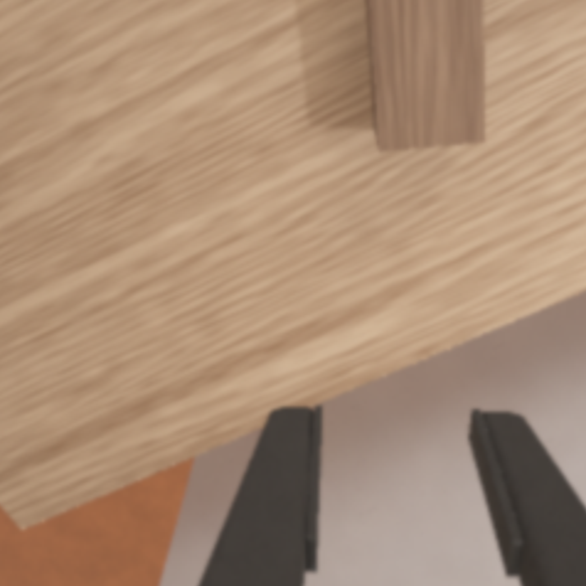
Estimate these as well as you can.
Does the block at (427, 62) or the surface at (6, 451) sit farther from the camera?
The surface at (6, 451) is further away.
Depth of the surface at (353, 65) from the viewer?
I'd say 37.5cm.
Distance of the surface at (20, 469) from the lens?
Close to 50.4cm.
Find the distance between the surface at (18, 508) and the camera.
I'd say 51.9cm.
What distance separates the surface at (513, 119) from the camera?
Roughly 38.2cm from the viewpoint.
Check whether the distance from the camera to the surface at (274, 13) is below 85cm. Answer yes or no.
Yes
